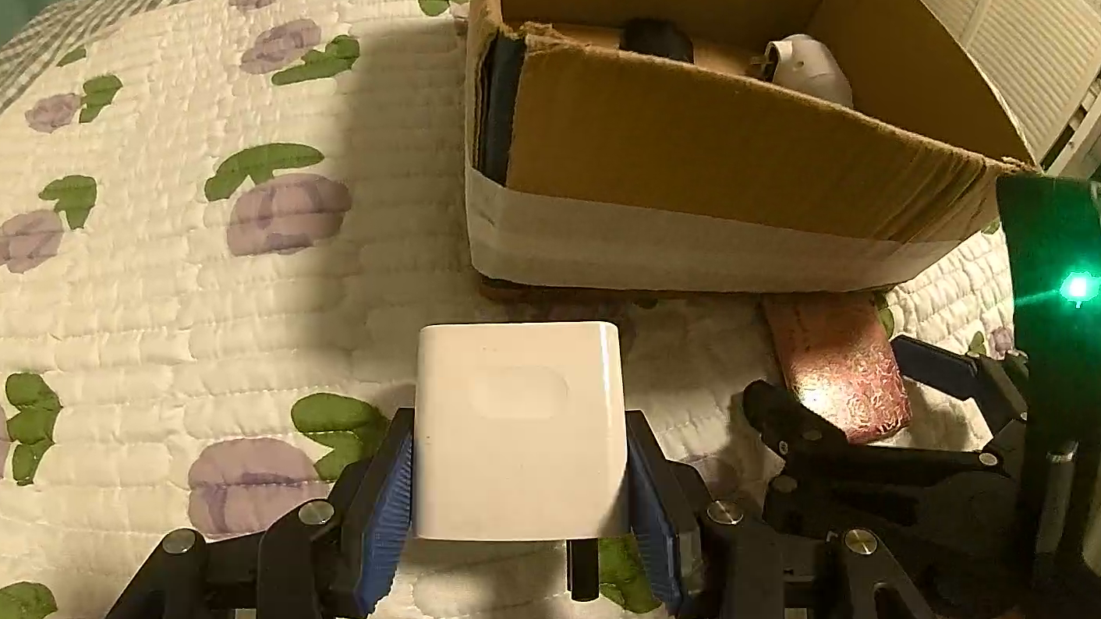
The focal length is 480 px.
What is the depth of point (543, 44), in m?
0.076
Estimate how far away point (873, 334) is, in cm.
16.9
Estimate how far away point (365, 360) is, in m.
0.146
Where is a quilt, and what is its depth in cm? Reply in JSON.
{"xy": [148, 250], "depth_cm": 14.9}
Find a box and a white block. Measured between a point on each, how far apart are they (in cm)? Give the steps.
Box: at (702, 172), depth ≈ 10.3 cm
White block: at (520, 429), depth ≈ 10.0 cm
Difference in the image plane ≈ 7.1 cm
Depth difference = 10.3 - 10.0 = 0.3 cm
Total distance = √(difference in the image plane² + depth difference²) = √(7.1² + 0.3²) = 7.1 cm
